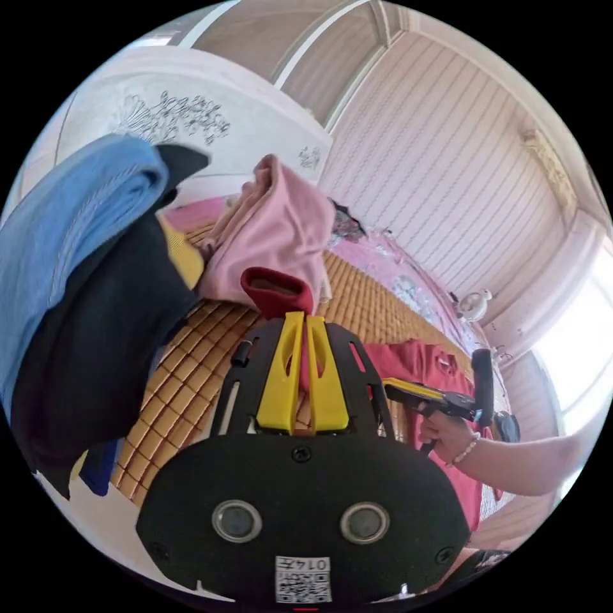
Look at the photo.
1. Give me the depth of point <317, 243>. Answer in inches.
Approx. 18.5 inches.
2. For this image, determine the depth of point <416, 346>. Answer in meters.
Approx. 0.590 meters.
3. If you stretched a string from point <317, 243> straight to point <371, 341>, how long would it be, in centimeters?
Approx. 35.3 centimeters.
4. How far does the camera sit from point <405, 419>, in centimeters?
Approx. 41.2 centimeters.
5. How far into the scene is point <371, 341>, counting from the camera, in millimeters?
Approx. 569 millimeters.
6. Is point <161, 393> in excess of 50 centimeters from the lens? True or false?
False.
